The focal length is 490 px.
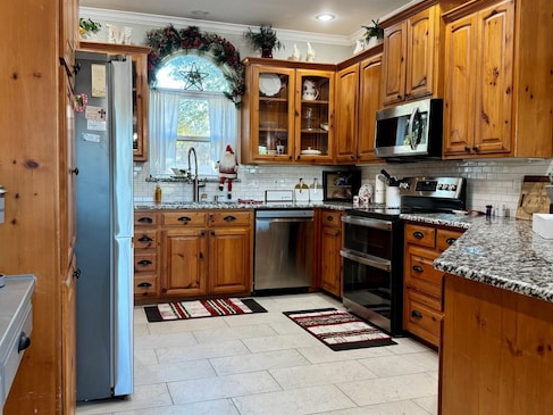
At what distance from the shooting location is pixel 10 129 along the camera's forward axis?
1.56 metres

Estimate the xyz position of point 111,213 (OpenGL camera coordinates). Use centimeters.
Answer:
(-84, -3, -249)

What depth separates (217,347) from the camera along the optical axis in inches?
137

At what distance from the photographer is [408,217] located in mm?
3580

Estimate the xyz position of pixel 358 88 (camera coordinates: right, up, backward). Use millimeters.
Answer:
(822, 1201, -4973)

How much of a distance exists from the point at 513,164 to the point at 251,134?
2.58 metres

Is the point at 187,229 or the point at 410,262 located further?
the point at 187,229

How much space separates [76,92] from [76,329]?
117 centimetres

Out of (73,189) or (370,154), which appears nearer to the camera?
(73,189)

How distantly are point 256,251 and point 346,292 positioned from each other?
975mm

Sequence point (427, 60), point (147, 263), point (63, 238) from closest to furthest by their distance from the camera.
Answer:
1. point (63, 238)
2. point (427, 60)
3. point (147, 263)

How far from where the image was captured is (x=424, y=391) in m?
2.81

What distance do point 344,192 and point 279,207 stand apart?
43.8 inches

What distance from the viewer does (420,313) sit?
3514 millimetres

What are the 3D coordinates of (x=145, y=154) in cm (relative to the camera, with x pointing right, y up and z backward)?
(-128, 53, -483)

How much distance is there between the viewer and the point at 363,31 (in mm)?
5511

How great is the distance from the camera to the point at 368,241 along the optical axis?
13.2 feet

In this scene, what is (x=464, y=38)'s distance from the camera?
353cm

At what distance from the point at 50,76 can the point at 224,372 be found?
6.84ft

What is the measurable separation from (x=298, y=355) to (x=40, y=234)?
2.18 meters

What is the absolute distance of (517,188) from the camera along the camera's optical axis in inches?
139

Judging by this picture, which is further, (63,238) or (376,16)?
(376,16)

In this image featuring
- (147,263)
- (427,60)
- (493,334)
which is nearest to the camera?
(493,334)
